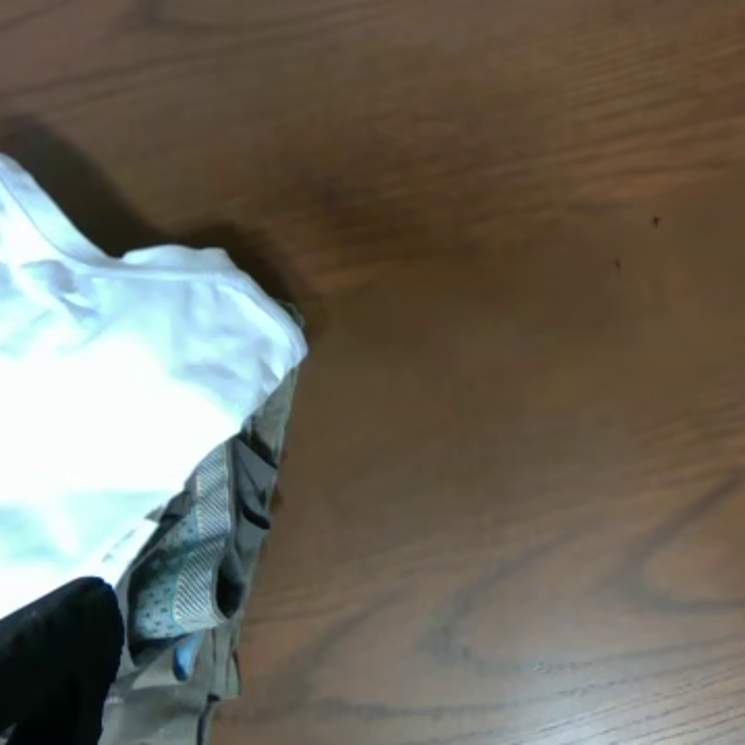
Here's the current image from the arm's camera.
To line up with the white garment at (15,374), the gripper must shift left.
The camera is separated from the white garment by 0.31 m.
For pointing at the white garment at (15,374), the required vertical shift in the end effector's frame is down.
